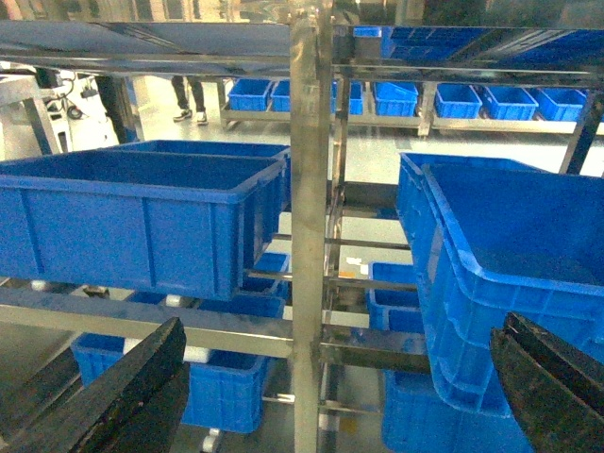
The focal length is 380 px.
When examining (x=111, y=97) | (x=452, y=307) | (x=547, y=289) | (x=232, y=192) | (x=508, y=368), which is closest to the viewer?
(x=508, y=368)

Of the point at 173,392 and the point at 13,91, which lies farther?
the point at 13,91

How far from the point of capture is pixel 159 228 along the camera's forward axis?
0.549 metres

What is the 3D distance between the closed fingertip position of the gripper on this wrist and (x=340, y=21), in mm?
311

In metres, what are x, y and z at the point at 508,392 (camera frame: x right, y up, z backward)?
(0.055, -0.043, -0.106)

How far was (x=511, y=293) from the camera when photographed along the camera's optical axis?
0.335m

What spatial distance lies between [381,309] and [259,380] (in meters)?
0.397

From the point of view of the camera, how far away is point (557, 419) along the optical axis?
77mm

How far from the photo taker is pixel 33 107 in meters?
1.138

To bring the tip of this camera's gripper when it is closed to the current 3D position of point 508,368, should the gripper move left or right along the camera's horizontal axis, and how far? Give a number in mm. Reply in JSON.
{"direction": "right", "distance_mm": 46}

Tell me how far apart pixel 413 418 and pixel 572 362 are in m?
0.790

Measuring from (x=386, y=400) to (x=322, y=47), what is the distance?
0.716m

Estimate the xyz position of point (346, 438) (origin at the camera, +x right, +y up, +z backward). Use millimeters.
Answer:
(102, -571, -1075)

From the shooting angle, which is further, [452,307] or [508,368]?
[452,307]

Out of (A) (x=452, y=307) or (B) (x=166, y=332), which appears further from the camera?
(A) (x=452, y=307)

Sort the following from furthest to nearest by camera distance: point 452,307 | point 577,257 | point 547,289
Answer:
point 577,257 > point 452,307 > point 547,289

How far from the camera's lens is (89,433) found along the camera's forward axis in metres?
0.068

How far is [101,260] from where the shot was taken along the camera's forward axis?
584 millimetres

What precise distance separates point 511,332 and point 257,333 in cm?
46.8

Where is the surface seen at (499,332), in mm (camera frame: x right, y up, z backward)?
(57, -29, -114)

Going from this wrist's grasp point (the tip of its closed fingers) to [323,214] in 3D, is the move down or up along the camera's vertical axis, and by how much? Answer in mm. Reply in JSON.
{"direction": "up", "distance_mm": 47}

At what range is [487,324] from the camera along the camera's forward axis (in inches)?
14.05

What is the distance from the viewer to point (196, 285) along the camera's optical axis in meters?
0.575

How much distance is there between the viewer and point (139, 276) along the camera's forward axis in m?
0.584

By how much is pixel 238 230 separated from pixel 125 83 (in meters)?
0.810

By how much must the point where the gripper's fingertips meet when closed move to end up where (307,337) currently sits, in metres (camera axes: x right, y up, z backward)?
(-0.014, -0.113, -0.414)

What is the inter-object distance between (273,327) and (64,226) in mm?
351
